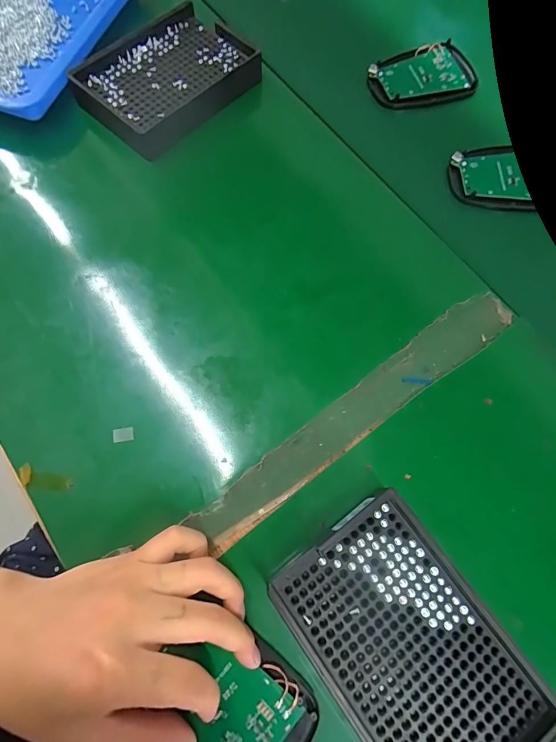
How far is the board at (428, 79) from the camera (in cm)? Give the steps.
Edge pixels: (368, 89), (472, 66)
Real span ≈ 10.0 cm
Span in the image = sqrt((472 - 368)^2 + (89 - 66)^2) = 107 px
Focal length ≈ 380 px
Depth = focal length * real span / span in the image = 380 * 10.0 / 107 = 35.5 cm
